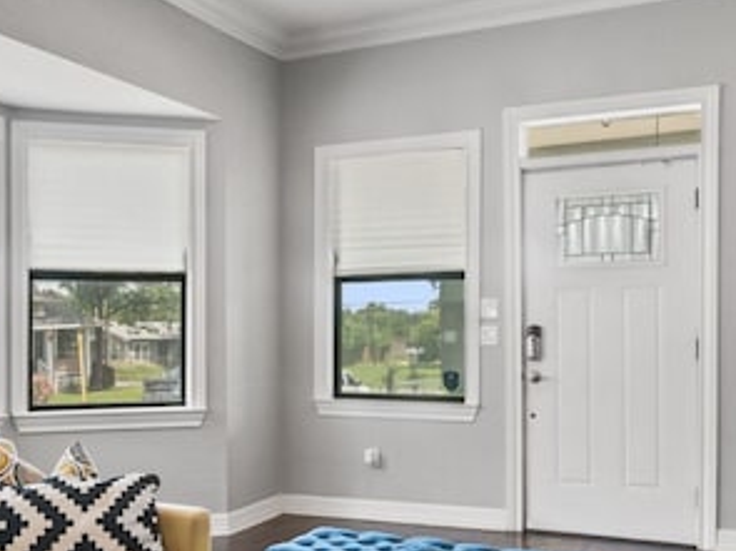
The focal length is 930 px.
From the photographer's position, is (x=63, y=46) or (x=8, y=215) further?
(x=8, y=215)

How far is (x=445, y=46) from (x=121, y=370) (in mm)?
2723

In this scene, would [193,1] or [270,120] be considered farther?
[270,120]

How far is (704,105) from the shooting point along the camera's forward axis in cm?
520

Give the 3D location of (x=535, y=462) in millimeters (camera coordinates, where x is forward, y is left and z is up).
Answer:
(5513, -972, -1107)

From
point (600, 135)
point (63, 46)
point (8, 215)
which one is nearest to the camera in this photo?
point (63, 46)

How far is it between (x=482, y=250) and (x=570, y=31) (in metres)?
1.30

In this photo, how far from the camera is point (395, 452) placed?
18.9 ft

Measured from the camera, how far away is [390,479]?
578 centimetres

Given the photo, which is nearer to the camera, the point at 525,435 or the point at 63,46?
the point at 63,46

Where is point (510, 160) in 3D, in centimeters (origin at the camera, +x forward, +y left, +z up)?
(559, -81, 65)

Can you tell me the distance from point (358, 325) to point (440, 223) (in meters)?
0.83

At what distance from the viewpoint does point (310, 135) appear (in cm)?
610

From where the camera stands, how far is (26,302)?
4958 mm

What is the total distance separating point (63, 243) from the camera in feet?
16.9

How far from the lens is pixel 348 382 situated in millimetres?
5986

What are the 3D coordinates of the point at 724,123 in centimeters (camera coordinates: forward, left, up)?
(515, -183, 77)

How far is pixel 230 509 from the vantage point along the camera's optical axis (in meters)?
5.44

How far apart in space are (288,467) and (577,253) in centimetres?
227

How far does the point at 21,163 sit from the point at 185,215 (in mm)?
971

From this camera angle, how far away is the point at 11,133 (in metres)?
5.00

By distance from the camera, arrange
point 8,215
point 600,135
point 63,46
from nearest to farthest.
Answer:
point 63,46, point 8,215, point 600,135

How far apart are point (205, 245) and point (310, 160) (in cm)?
102
